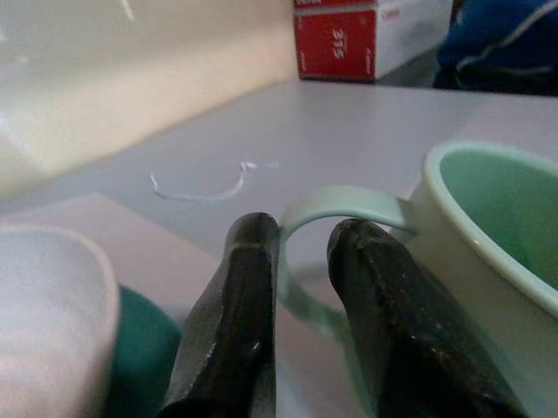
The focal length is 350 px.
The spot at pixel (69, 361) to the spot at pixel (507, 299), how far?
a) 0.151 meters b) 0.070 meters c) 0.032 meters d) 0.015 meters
a
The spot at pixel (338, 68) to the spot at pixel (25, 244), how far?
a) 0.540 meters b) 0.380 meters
a
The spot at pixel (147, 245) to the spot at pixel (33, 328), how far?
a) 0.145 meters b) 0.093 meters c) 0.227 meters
b
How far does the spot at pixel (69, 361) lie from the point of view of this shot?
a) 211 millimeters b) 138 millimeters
b
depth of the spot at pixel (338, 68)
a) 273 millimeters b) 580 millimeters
b
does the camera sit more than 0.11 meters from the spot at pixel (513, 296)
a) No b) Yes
a
